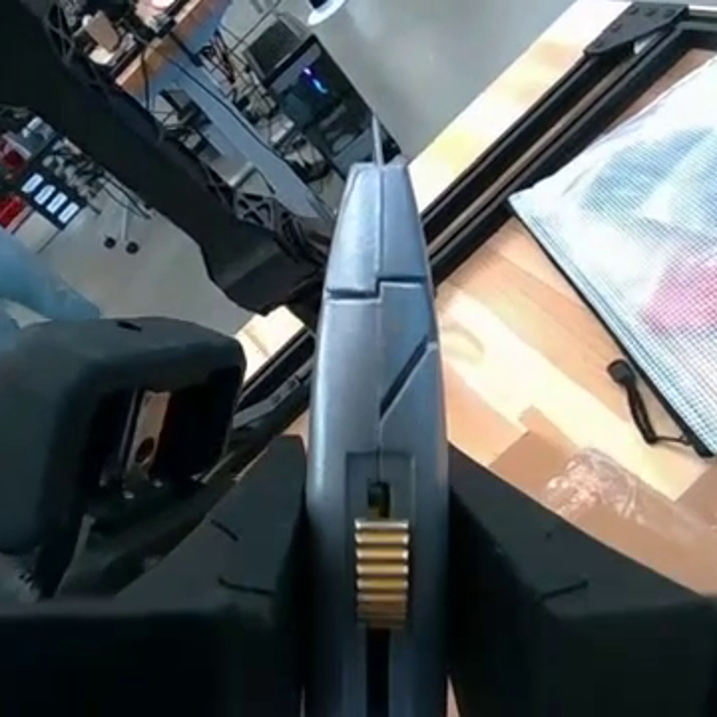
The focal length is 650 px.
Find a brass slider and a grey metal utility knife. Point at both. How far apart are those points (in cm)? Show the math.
Brass slider: at (367, 568), depth ≈ 7.4 cm
Grey metal utility knife: at (367, 359), depth ≈ 8.2 cm
Gap across the image ≈ 2.4 cm
Depth gap = 8.2 − 7.4 = 0.8 cm
Total distance = √(gap across the image² + depth gap²) = √(2.4² + 0.8²) = 2.5 cm
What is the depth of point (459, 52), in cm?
255.2
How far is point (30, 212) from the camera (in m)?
3.483
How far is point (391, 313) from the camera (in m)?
0.083
